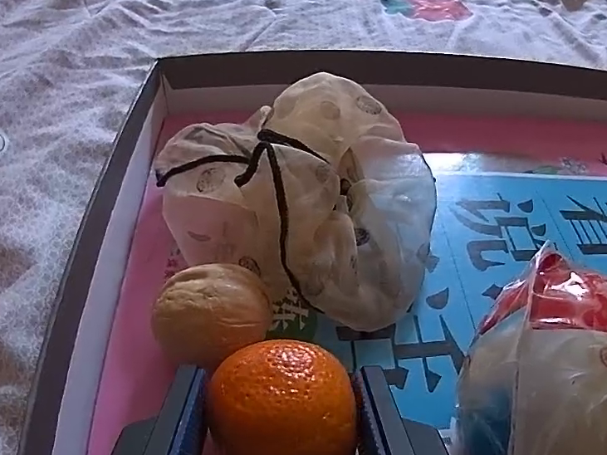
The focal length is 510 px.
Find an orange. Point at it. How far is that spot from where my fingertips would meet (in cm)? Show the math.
Where the fingertips would meet: at (284, 381), depth ≈ 13.1 cm
Orange: at (281, 410), depth ≈ 9.5 cm
Ahead = object depth − fingertip depth = 9.5 − 13.1 = -3.6 cm
Right of the fingertips ≈ 0.0 cm
Down from the fingertips ≈ -0.4 cm
Total distance = √(ahead² + right² + down²) = √((-3.6)² + 0.0² + (-0.4)²) = 3.6 cm
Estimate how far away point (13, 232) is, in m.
0.182
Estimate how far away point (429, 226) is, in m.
0.161
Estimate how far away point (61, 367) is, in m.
0.123
